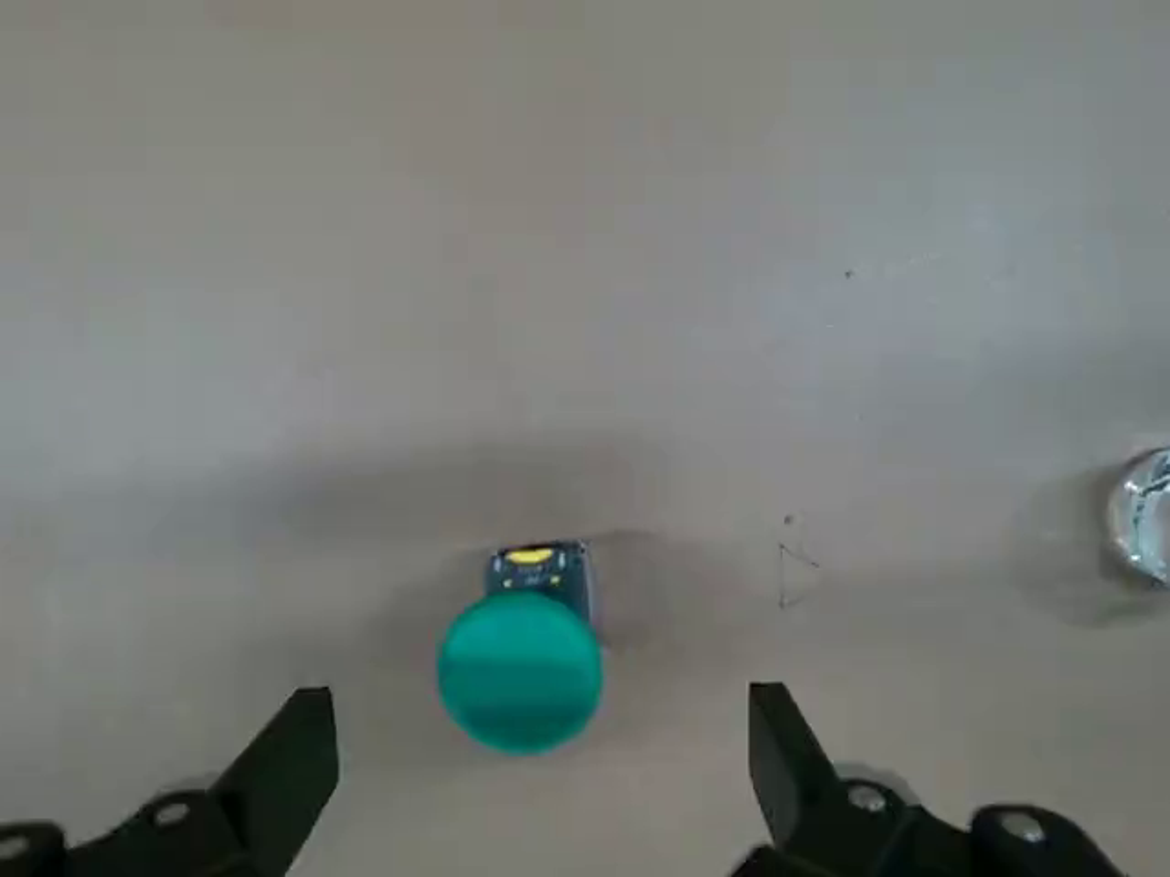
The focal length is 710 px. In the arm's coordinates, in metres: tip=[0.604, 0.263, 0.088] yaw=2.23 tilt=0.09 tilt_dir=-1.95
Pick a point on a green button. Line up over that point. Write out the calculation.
Green button: pixel (520, 669)
Going straight down, the gripper lands at: (552, 675)
Error right in the image ≈ -0.007 m
Error up in the image ≈ 0.001 m
Image right, in the arm's axes = (cos(yaw), sin(yaw)) = (cos(2.23), sin(2.23)) = (-0.612, 0.790)
Image up, in the arm's axes = (-sin(yaw), cos(yaw)) = (-0.790, -0.612)
Move = error right × image right + error up × image up = -0.007 × (-0.612, 0.790) + 0.001 × (-0.790, -0.612) = (0.003, -0.006) m
New position = tip + move = (0.604, 0.263) + (0.003, -0.006) = (0.607, 0.257) m
Distance to move = √(0.003² + (-0.006)²) = 0.007 m
Lined up before moving (within 0.02 m)? 0.007 < 0.02, so yes
